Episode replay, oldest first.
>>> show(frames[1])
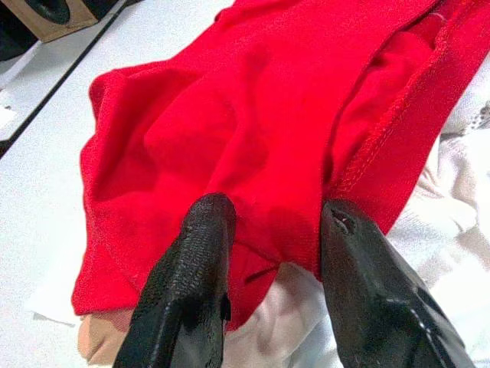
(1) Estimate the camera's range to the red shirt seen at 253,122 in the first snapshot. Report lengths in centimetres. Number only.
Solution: 11.9
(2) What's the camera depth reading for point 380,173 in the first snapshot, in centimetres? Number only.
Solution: 10.3
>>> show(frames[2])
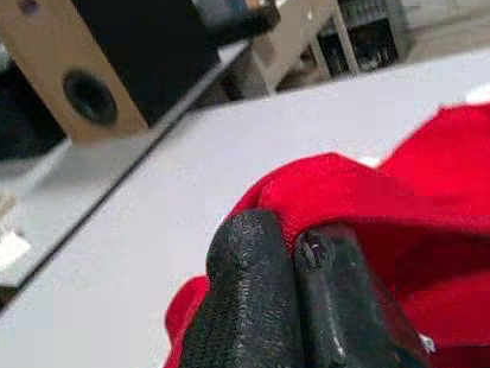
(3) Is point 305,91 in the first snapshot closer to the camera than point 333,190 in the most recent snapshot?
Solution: no
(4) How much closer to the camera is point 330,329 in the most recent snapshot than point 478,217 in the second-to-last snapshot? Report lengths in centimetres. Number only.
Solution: 5.4
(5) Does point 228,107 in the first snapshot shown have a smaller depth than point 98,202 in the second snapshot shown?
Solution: yes
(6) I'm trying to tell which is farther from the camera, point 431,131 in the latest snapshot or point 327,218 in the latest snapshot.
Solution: point 431,131 in the latest snapshot
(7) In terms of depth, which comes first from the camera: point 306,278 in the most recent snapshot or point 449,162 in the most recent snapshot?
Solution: point 306,278 in the most recent snapshot
